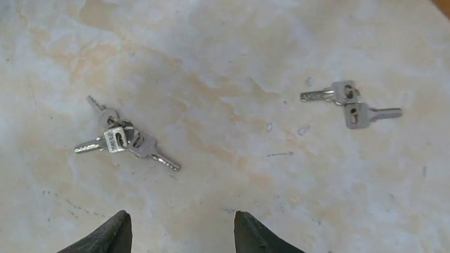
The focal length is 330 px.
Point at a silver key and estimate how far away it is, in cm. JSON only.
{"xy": [359, 115], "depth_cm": 24.2}
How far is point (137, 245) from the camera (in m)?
0.240
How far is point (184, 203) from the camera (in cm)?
24.3
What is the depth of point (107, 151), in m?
0.251
